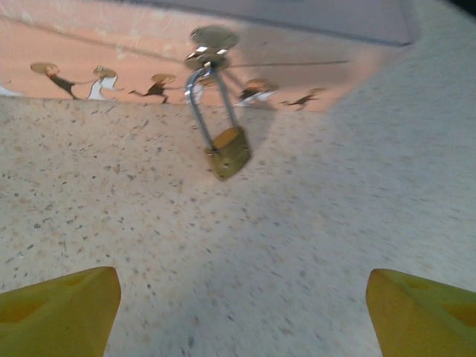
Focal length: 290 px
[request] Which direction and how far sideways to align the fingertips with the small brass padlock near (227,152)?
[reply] 1.0 cm to the left
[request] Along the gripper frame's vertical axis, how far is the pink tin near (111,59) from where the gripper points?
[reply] 6.0 cm up
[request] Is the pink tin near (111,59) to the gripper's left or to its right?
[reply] left
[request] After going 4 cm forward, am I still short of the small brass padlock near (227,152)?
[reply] yes
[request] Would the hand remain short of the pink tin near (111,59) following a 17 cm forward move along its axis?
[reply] no
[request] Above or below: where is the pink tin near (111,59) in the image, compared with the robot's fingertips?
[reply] above
